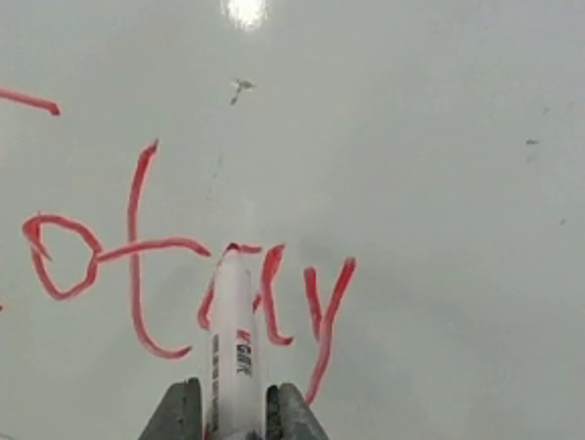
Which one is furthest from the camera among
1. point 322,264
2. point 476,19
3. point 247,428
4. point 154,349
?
point 154,349

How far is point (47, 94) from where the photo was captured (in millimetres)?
239

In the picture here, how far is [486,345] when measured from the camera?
22.1 centimetres

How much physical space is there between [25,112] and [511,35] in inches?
5.10

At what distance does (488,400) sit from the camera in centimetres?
22.5

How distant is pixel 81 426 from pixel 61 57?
11.1cm

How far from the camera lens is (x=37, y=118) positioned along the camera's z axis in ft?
0.794

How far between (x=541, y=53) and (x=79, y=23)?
11.6 cm

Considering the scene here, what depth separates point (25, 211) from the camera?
251mm

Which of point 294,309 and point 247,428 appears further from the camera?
point 294,309

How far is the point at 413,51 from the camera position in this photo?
0.210 metres

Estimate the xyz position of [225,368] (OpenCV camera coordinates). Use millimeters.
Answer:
(-12, 26, 153)

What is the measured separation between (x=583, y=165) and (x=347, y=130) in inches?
2.19

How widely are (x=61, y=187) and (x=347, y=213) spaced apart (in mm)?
82

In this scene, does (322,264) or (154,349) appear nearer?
(322,264)

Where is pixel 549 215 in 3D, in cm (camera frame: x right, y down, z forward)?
(6.0, -0.1, 20.9)

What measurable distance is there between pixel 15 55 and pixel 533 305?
15.1 cm

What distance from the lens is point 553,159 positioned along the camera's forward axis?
20.6 cm

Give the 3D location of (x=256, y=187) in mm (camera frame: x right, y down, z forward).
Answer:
(-10, -8, 229)

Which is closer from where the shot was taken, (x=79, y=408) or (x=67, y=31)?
(x=67, y=31)

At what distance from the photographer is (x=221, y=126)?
0.745ft

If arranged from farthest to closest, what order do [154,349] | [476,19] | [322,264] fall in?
[154,349], [322,264], [476,19]

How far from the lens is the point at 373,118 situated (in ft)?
0.708
